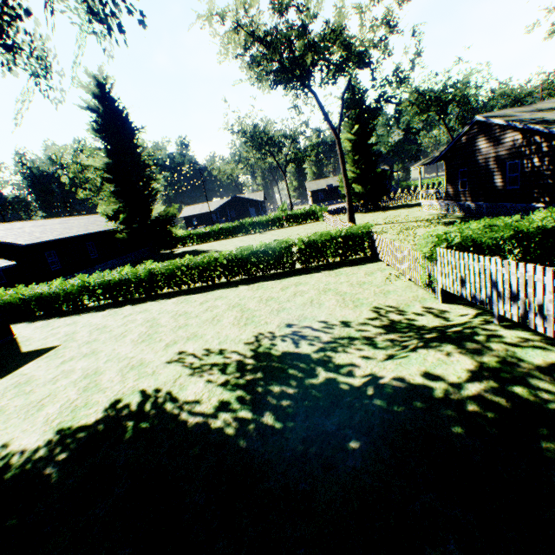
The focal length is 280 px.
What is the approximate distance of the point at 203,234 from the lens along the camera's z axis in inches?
1618

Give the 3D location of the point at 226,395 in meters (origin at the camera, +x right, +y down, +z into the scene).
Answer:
(-1.19, 2.75, 6.49)

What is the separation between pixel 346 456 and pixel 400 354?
311 cm

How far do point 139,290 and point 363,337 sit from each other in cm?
1404

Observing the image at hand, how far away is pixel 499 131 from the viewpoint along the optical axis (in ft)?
56.2

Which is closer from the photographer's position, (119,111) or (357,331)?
(357,331)

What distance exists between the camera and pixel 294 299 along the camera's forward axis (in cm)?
1159

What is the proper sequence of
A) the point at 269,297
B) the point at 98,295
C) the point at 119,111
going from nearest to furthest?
1. the point at 269,297
2. the point at 98,295
3. the point at 119,111

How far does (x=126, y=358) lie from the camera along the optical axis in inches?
368

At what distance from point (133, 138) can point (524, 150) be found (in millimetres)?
34390

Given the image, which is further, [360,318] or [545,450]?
[360,318]

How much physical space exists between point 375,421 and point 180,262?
547 inches

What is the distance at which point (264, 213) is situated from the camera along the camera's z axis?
235 feet

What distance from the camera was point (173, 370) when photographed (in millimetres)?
8008

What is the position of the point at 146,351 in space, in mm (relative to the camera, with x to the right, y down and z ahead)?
(-4527, 2555, 9562)

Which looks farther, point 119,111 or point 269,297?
point 119,111

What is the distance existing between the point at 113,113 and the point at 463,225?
3377 cm

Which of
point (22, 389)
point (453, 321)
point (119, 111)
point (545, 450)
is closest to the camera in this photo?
point (545, 450)

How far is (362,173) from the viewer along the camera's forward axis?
37250 mm

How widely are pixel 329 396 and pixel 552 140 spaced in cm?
1780

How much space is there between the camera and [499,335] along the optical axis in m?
5.93

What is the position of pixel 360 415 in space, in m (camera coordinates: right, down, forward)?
(1.42, 2.37, 4.75)

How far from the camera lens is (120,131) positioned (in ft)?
100
